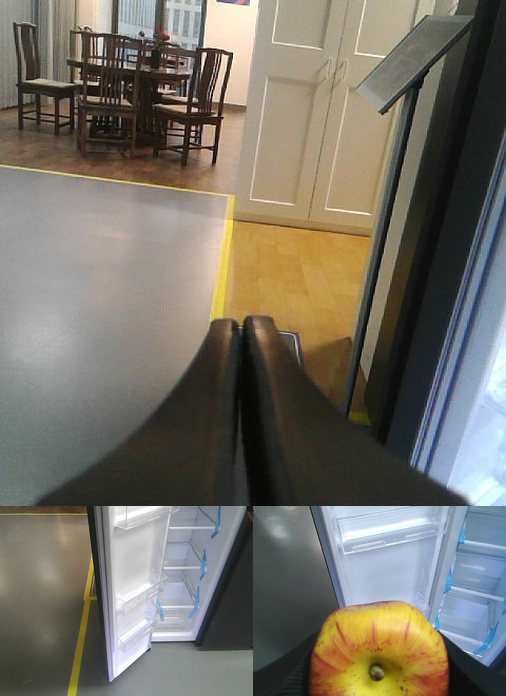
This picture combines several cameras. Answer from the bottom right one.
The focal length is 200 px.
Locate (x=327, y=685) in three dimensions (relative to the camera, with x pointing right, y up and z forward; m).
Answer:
(-0.021, -0.037, 0.082)

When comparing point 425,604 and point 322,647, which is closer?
point 322,647

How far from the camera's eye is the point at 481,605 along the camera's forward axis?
128.3 cm

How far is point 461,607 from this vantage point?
1.365m

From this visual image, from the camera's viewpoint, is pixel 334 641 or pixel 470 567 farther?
pixel 470 567

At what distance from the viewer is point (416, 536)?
1.603ft

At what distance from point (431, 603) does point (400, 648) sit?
0.773m

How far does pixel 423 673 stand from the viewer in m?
0.083

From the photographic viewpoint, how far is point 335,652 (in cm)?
8.2

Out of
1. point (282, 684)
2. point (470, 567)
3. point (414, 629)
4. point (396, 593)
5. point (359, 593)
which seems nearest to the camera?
point (282, 684)

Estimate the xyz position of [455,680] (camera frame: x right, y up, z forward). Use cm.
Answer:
(3.2, -3.6, 8.1)

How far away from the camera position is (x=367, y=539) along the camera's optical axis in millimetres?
486

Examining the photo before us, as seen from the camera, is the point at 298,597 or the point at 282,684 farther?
the point at 298,597

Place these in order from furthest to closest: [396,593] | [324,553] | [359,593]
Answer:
[396,593] → [359,593] → [324,553]

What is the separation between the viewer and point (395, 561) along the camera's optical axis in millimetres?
619

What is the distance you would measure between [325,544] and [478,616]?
121.6 cm

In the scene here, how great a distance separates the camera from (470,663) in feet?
0.269

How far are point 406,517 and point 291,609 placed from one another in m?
1.019

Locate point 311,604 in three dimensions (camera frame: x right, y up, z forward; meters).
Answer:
(-0.434, -0.062, 1.261)

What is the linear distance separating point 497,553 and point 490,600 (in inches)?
12.10

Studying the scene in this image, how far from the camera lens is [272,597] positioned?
1322 mm

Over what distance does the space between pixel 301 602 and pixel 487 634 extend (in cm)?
113.6
